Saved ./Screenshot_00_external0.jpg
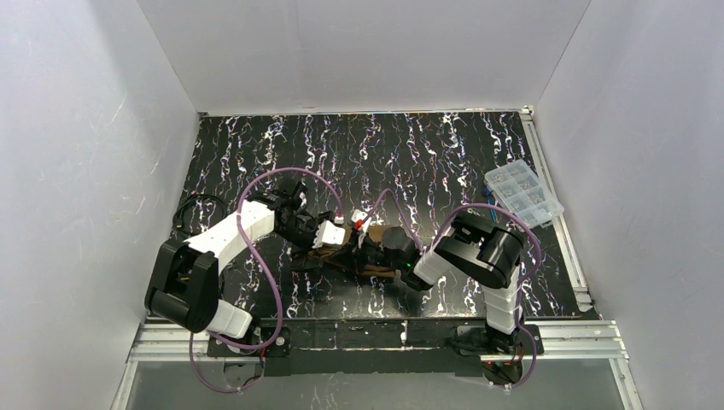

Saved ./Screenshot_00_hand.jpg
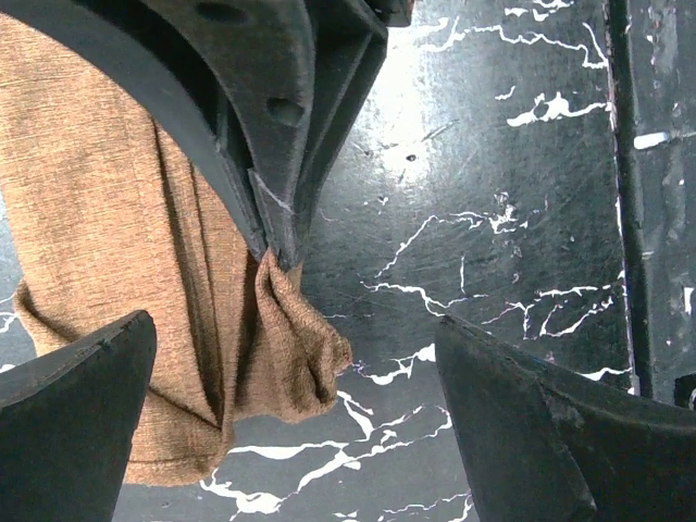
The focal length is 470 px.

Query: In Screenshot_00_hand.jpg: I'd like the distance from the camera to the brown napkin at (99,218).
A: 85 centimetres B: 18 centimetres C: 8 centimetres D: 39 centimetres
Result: B
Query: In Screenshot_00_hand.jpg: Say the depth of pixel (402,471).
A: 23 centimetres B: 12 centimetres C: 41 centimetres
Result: A
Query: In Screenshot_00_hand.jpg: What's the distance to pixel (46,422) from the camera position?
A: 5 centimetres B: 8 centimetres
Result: B
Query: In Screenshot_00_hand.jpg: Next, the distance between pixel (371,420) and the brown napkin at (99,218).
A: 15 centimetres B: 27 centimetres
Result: A
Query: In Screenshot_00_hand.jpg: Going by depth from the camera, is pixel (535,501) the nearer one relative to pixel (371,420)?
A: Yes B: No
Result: A
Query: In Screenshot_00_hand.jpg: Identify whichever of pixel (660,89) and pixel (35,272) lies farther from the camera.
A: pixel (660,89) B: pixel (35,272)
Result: A
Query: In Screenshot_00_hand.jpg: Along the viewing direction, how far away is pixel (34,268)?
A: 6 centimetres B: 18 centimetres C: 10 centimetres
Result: B
